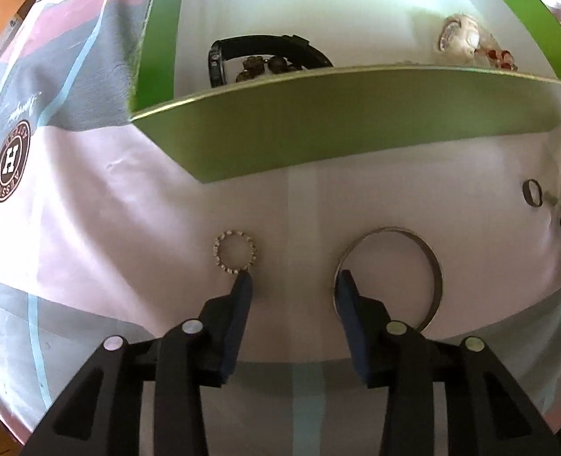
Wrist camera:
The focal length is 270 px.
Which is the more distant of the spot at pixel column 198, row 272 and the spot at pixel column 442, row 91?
spot at pixel column 198, row 272

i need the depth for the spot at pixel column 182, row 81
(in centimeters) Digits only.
14.8

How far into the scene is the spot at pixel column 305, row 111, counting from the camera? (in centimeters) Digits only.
8.5

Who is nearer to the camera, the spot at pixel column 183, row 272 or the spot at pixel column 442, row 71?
spot at pixel column 442, row 71

